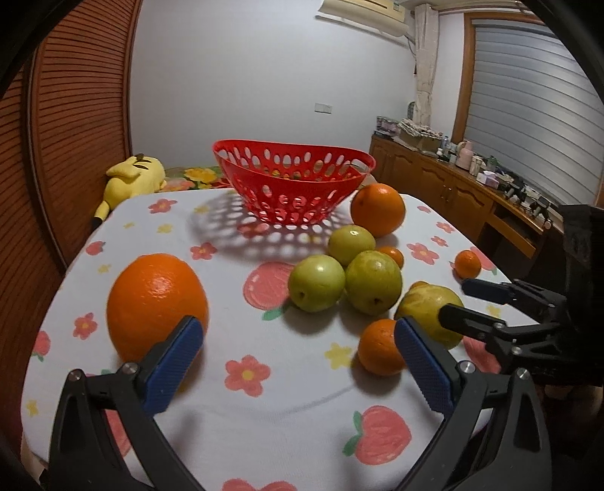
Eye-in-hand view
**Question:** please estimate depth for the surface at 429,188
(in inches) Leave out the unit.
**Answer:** 61.0

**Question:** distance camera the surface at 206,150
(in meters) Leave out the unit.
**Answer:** 1.904

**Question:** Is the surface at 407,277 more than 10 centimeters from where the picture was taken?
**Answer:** yes

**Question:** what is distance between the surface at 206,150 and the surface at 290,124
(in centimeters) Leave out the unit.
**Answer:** 82.9

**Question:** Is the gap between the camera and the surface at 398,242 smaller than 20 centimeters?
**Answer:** no

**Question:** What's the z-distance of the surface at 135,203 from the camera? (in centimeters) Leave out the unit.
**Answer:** 35.6

